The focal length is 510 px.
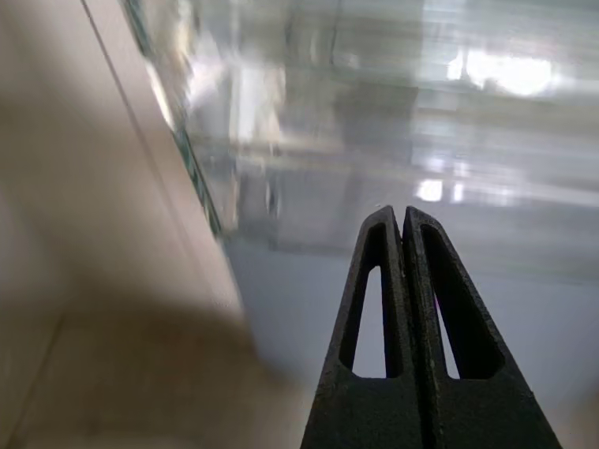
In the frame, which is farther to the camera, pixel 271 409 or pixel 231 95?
pixel 271 409

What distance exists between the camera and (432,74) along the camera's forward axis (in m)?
0.414

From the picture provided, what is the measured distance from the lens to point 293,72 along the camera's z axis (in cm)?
42.9

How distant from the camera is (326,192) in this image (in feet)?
1.725

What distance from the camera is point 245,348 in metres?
1.066

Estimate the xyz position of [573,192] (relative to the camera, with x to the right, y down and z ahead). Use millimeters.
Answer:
(273, -33, 480)

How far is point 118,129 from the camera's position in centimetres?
59.8

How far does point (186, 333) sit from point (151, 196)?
47.6cm

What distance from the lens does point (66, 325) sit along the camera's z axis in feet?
3.700

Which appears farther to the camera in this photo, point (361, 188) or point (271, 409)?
point (271, 409)

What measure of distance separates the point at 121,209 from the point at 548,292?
23.45 inches

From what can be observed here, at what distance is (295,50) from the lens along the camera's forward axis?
1.370ft

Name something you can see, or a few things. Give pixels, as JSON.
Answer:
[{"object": "clear fridge drawer", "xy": [481, 113]}]

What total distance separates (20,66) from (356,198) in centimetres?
35.5

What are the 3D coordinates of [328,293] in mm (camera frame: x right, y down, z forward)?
(41, 94, 693)

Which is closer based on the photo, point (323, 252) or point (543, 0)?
point (543, 0)

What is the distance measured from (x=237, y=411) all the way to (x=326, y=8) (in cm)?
83.0

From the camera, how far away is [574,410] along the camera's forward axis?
100.1 centimetres
